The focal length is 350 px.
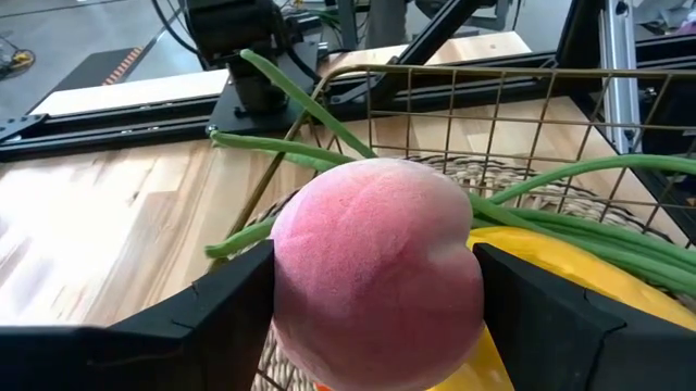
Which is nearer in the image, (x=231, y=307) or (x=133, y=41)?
(x=231, y=307)

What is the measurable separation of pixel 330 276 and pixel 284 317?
18 mm

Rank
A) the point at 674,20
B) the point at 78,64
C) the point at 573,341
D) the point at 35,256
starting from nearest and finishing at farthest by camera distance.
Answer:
the point at 573,341 < the point at 35,256 < the point at 674,20 < the point at 78,64

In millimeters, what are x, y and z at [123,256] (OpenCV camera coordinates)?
(-214, 55, 329)

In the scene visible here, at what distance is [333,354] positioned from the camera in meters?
0.084

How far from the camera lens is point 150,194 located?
385mm

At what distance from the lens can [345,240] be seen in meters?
0.086

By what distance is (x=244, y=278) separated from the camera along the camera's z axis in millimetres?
78

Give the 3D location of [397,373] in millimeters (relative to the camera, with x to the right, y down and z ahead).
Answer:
(11, 42, 84)

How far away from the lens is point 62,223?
37.3 centimetres

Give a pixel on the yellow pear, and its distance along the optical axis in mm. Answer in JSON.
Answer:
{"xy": [566, 255], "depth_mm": 208}

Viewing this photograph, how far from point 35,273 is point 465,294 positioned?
0.409 metres

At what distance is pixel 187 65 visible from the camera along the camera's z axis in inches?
103.93

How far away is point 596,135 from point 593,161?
17.1 centimetres

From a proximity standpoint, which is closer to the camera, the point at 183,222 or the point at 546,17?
the point at 183,222

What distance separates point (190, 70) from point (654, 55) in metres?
2.778

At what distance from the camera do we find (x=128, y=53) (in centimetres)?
292.9

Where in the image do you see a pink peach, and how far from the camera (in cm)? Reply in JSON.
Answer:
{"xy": [374, 261], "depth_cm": 8.3}

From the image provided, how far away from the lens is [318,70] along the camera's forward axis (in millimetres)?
494
